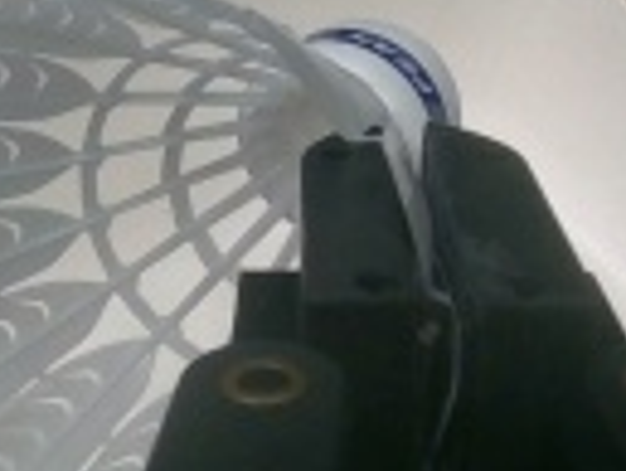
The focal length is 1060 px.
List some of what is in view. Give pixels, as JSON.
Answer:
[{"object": "white plastic shuttlecock", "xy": [50, 216]}, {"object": "blue-banded cork", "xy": [380, 75]}]

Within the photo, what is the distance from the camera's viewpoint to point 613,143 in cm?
34.1

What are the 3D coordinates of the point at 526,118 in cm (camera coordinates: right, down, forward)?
(7.3, -4.0, 36.3)

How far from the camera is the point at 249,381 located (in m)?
0.074

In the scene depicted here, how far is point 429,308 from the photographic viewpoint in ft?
0.267

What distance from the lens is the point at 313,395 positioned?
0.071 meters

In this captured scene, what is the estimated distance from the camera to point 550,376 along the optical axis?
7.8cm

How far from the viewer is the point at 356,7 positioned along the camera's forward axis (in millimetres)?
333

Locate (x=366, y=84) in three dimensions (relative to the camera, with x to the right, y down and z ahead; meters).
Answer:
(0.007, -0.021, 0.147)

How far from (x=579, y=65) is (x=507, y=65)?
0.090 ft

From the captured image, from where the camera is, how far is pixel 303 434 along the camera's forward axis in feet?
0.223

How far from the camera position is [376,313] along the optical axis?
0.079 m
